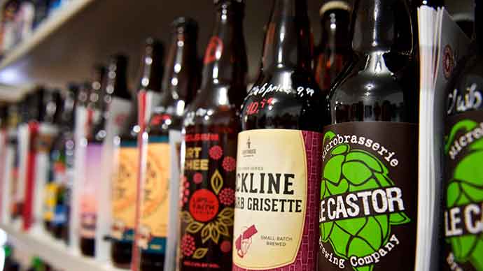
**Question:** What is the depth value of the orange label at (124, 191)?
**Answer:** 0.655 m

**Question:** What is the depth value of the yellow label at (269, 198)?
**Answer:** 0.430 m

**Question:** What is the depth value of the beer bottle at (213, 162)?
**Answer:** 0.505 m

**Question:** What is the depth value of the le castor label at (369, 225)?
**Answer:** 0.371 m

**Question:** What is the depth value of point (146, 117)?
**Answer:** 0.603 m

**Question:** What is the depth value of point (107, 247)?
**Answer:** 0.678 m

